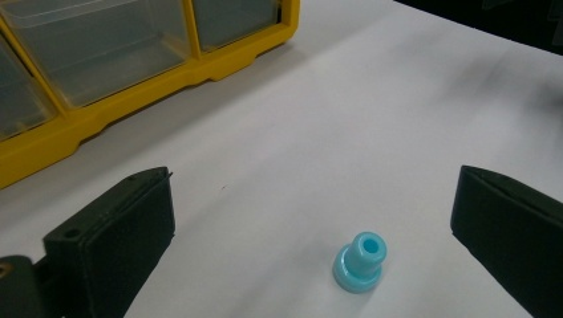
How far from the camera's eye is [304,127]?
25.7 cm

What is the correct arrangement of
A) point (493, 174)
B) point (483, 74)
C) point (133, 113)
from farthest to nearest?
point (483, 74)
point (133, 113)
point (493, 174)

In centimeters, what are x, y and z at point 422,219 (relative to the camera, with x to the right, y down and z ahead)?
(10.0, 4.3, 20.3)

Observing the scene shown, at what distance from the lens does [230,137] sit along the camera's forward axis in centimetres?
24.4

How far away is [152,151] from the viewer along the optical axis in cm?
22.8

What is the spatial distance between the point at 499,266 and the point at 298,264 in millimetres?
118

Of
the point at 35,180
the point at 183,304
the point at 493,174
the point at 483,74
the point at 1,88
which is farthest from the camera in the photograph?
the point at 483,74

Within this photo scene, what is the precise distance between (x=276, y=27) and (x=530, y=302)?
0.325 meters

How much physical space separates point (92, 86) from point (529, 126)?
388 mm

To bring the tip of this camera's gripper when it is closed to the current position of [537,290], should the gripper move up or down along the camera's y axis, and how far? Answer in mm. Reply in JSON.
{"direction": "down", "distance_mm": 22}

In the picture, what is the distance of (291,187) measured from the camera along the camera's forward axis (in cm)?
21.4

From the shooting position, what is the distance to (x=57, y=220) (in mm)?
185

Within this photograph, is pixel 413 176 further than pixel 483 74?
No

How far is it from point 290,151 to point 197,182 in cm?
7.7

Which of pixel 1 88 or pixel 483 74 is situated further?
pixel 483 74

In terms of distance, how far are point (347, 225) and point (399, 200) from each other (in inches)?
1.86

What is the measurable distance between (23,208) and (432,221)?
0.278 m

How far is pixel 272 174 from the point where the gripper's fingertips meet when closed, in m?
0.109

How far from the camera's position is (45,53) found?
185mm

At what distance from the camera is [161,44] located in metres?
0.242

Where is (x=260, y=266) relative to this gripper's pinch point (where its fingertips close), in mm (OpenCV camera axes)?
(-22, 58, 60)

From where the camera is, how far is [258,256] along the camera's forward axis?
0.585 feet

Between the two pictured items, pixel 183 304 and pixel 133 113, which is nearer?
pixel 183 304

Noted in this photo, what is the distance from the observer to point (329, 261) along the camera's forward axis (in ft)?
0.587

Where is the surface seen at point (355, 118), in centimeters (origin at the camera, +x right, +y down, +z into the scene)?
(6.9, -3.8, 26.9)

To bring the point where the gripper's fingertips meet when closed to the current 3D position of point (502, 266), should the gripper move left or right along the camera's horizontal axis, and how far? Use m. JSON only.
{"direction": "right", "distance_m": 0.047}

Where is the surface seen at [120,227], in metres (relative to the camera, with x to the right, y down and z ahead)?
(-0.036, 0.015, 0.064)
